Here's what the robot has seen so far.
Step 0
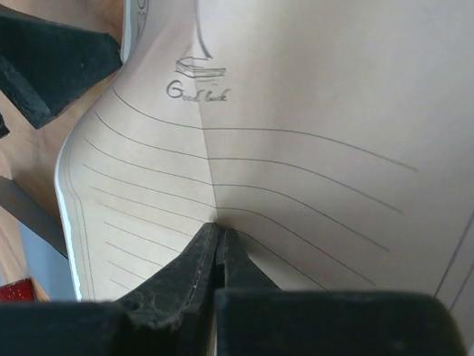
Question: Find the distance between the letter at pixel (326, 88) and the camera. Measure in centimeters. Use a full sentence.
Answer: From where the picture was taken, the letter at pixel (326, 88) is about 10.4 centimeters away.

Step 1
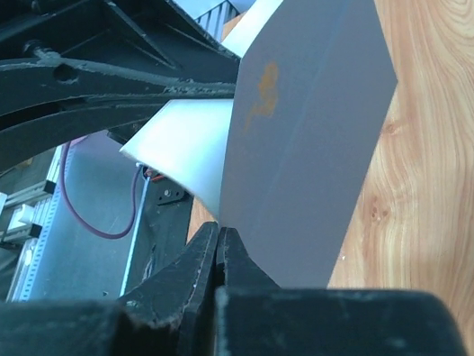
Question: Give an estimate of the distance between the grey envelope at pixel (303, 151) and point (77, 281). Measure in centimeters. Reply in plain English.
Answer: Straight-line distance, the grey envelope at pixel (303, 151) to point (77, 281): 63.6 centimeters.

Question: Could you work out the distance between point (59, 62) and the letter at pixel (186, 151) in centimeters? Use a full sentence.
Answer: distance from point (59, 62) to the letter at pixel (186, 151) is roughly 5.9 centimeters

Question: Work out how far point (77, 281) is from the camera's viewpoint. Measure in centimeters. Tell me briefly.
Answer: The image puts point (77, 281) at a depth of 69.0 centimeters.

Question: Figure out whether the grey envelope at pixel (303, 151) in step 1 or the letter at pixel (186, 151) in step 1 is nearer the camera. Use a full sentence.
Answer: Looking at the letter at pixel (186, 151) in step 1 and the grey envelope at pixel (303, 151) in step 1, the camera sits closer to the letter.

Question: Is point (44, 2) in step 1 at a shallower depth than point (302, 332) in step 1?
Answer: No

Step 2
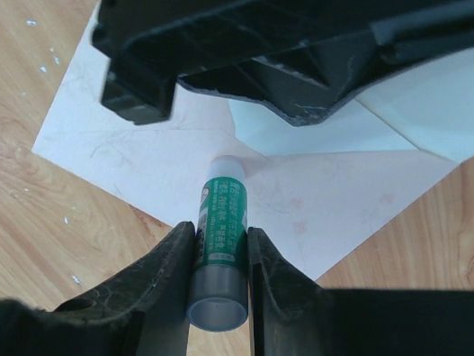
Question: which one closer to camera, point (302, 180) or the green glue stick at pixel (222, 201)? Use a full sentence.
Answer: In this photo, of point (302, 180) and the green glue stick at pixel (222, 201), the one closer to the camera is the green glue stick at pixel (222, 201).

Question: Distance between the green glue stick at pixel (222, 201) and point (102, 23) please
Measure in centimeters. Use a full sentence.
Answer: The estimated distance from point (102, 23) to the green glue stick at pixel (222, 201) is 9.2 centimeters.

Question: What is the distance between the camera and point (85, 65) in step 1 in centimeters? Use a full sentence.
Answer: From where the picture was taken, point (85, 65) in step 1 is about 14.9 centimeters away.

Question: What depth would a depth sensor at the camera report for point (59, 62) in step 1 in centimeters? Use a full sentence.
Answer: The image puts point (59, 62) in step 1 at a depth of 14.6 centimeters.

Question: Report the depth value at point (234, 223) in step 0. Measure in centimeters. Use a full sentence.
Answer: Point (234, 223) in step 0 appears at a camera distance of 14.4 centimeters.

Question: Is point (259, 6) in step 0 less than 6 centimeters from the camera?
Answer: No

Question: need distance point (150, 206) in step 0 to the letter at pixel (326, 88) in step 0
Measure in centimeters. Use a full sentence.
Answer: The actual distance between point (150, 206) in step 0 and the letter at pixel (326, 88) in step 0 is close to 10.8 centimeters.

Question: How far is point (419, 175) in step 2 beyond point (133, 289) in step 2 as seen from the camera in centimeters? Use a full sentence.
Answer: Point (419, 175) in step 2 is farther from the camera than point (133, 289) in step 2 by 9.3 centimeters.

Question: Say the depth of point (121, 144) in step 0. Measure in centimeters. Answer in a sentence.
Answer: The distance between the camera and point (121, 144) in step 0 comes out to 18.7 centimeters.

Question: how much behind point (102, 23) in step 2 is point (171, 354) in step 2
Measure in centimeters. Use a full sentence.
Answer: Point (171, 354) in step 2 is farther from the camera than point (102, 23) in step 2 by 3.2 centimeters.

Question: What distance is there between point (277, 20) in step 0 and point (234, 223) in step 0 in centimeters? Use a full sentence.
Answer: As the crow flies, point (277, 20) in step 0 to point (234, 223) in step 0 is 7.1 centimeters.

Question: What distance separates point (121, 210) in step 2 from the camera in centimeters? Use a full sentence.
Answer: As far as I can tell, point (121, 210) in step 2 is 19.8 centimeters from the camera.

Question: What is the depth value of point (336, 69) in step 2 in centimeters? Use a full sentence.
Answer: As far as I can tell, point (336, 69) in step 2 is 11.1 centimeters from the camera.

